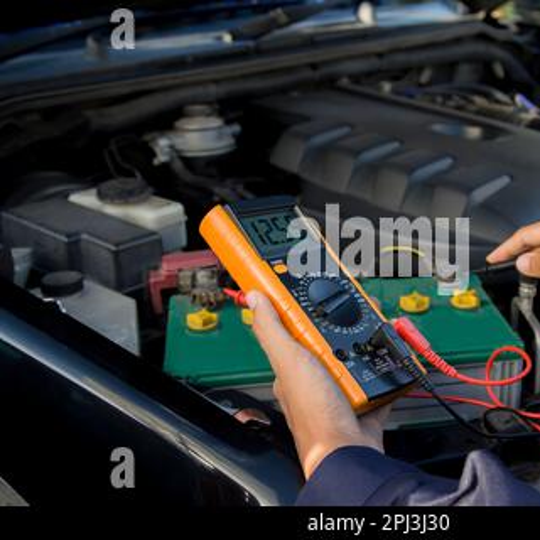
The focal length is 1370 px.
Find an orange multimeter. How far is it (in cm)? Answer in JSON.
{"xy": [313, 299], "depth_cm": 97.6}
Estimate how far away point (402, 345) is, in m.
0.974
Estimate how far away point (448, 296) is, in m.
1.117
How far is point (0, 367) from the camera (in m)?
0.952
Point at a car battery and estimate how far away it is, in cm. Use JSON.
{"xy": [410, 297], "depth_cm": 109.6}
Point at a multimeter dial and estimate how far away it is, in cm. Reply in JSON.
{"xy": [333, 301], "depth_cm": 97.8}
